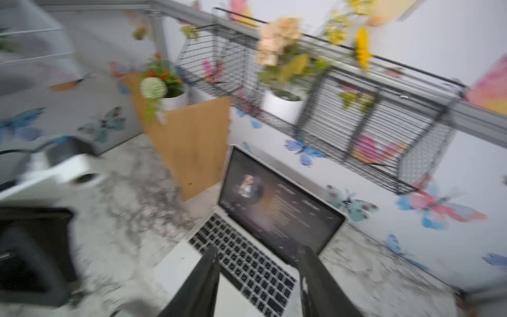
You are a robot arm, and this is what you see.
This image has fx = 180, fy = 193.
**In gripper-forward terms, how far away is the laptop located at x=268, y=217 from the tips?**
0.274 m.

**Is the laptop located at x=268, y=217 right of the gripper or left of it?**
Right.

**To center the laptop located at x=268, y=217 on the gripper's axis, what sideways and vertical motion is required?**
Right 0.027 m / down 0.235 m.

